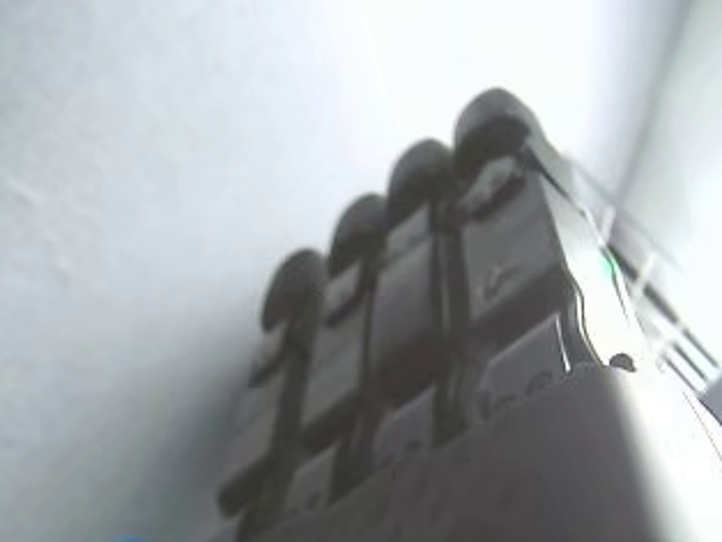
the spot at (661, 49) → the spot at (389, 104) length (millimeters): 222
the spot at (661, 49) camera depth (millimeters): 480
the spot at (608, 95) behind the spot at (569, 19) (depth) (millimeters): 86
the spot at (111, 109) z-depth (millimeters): 242
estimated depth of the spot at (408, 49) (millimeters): 321
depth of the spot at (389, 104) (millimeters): 338
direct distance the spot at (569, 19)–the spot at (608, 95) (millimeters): 99
